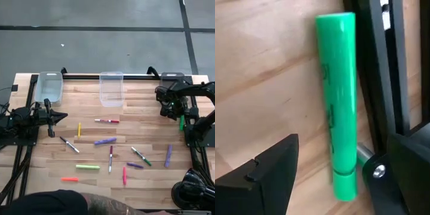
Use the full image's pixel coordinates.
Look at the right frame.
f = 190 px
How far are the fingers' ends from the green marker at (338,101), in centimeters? approx. 2.3 cm
